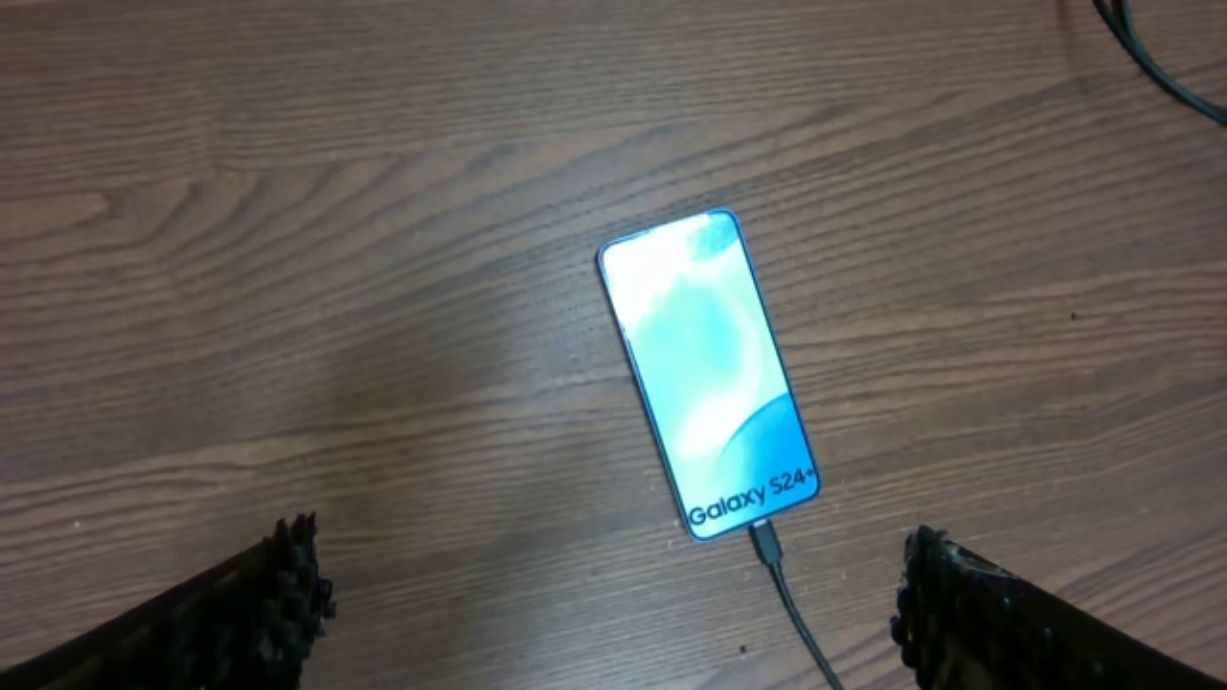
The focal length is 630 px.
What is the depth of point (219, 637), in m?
0.074
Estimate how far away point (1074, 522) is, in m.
0.359
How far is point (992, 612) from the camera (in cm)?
7.5
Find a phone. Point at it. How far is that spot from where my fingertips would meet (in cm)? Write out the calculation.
Where the fingertips would meet: pixel (608, 566), depth ≈ 9.5 cm
Phone: pixel (675, 267), depth ≈ 31.5 cm
Ahead = object depth − fingertip depth = 31.5 − 9.5 = 22.0 cm
Right of the fingertips ≈ 3.2 cm
Down from the fingertips ≈ -7.4 cm
Straight-line distance = √(ahead² + right² + down²) = √(22.0² + 3.2² + (-7.4)²) = 23.4 cm
